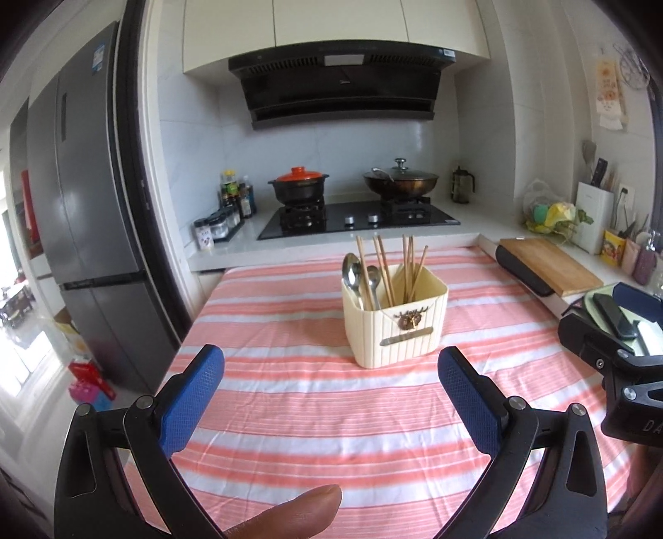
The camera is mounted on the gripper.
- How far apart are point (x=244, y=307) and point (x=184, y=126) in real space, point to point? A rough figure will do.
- Estimated: 743 mm.
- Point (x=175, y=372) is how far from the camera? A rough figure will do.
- 419 mm.
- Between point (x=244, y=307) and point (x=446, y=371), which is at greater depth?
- It's point (x=244, y=307).
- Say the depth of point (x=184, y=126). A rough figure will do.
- 744 mm.
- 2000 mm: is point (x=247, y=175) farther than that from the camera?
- no
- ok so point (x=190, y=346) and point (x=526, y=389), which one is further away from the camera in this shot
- point (x=190, y=346)
